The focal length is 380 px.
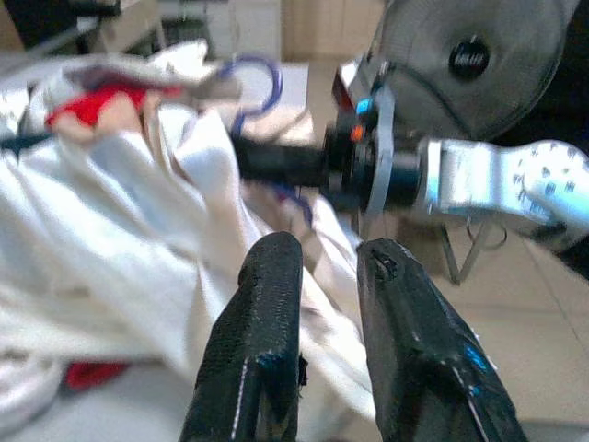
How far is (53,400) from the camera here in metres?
0.294

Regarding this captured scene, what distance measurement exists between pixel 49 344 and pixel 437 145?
1.038 feet

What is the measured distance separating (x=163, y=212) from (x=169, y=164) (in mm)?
34

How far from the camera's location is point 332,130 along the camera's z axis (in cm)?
25.8

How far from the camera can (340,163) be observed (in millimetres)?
259

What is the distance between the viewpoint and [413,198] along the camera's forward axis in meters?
0.251

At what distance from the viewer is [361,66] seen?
28.9cm

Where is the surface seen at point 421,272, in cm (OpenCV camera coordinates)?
(2.6, 1.1, 7.8)

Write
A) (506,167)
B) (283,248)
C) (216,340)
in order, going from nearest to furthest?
(216,340), (283,248), (506,167)

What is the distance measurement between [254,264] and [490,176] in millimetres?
215

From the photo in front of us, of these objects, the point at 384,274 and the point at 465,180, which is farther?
the point at 465,180

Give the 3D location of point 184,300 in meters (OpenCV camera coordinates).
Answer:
(-0.077, 0.055, 0.257)

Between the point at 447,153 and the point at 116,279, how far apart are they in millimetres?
235

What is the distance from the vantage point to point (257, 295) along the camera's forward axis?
0.227 ft

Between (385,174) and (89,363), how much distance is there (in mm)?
270

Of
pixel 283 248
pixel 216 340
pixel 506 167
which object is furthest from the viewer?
pixel 506 167

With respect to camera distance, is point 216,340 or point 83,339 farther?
point 83,339

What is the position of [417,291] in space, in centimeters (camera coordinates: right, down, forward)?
(2.2, 1.3, 7.0)

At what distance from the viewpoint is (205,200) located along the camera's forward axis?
0.249 meters

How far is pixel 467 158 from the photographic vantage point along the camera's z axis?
24.5 cm

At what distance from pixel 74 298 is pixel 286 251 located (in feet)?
0.856

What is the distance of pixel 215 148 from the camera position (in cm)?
24.4

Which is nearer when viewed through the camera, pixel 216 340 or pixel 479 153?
pixel 216 340
